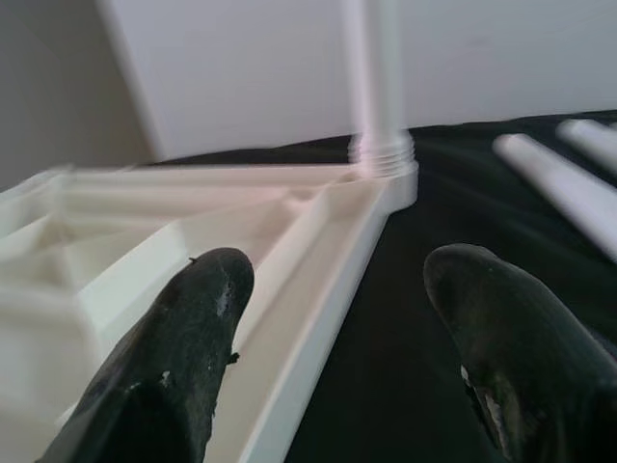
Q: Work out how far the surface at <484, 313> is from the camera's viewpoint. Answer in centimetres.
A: 8 centimetres
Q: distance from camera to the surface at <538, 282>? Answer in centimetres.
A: 8 centimetres
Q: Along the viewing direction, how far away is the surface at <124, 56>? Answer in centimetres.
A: 61 centimetres
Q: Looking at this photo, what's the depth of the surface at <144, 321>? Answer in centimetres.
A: 7 centimetres
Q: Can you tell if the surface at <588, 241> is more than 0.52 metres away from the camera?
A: No
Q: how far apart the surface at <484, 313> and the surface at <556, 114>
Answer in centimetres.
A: 55 centimetres
